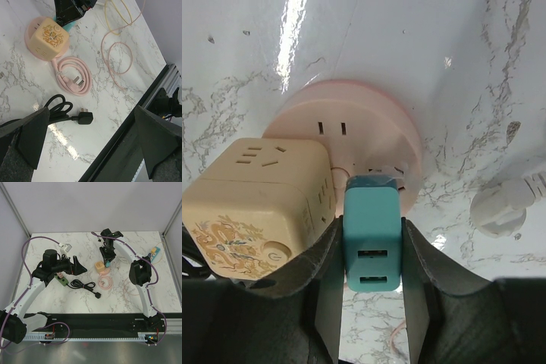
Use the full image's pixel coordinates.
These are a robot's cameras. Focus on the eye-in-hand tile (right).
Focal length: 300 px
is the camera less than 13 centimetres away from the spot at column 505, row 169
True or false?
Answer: false
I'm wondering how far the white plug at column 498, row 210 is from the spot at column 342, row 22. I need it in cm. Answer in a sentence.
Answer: Measured point to point, the spot at column 342, row 22 and the white plug at column 498, row 210 are 13.9 centimetres apart.
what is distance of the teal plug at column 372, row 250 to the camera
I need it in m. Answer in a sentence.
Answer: The estimated depth of the teal plug at column 372, row 250 from the camera is 0.133 metres.
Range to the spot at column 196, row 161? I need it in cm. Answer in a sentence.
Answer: The camera sees the spot at column 196, row 161 at a depth of 22.9 centimetres.
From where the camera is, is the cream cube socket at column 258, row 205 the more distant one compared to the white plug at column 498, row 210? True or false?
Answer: false
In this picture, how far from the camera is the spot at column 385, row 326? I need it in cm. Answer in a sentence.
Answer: The z-distance from the camera to the spot at column 385, row 326 is 33.9 centimetres.
